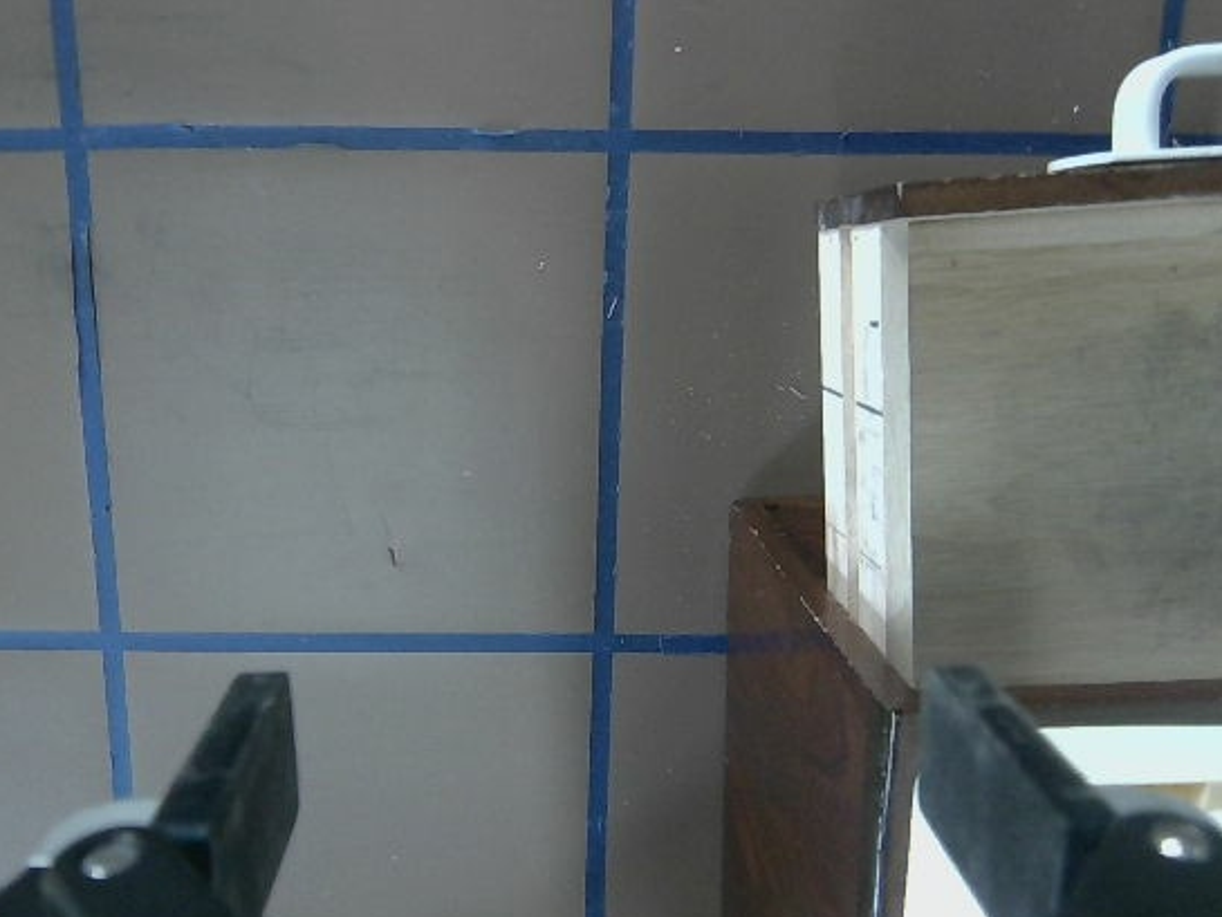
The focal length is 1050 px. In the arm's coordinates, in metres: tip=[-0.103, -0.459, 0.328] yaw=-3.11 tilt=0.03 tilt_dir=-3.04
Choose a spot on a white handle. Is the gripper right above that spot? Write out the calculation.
White handle: pixel (1128, 119)
Spot straight below the gripper: (551, 364)
Error right in the picture ≈ 0.169 m
Error up in the picture ≈ 0.094 m
Picture right, in the arm's axes = (cos(yaw), sin(yaw)) = (cos(-3.11), sin(-3.11)) = (-1.000, -0.032)
Picture up, in the arm's axes = (-sin(yaw), cos(yaw)) = (0.032, -1.000)
Move = error right × picture right + error up × picture up = 0.169 × (-1.000, -0.032) + 0.094 × (0.032, -1.000) = (-0.166, -0.099) m
New position = tip + move = (-0.103, -0.459) + (-0.166, -0.099) = (-0.269, -0.558) m
Length of the move = √((-0.166)² + (-0.099)²) = 0.193 m
Lined up (within 0.02 m)? 0.193 ≥ 0.02, so no
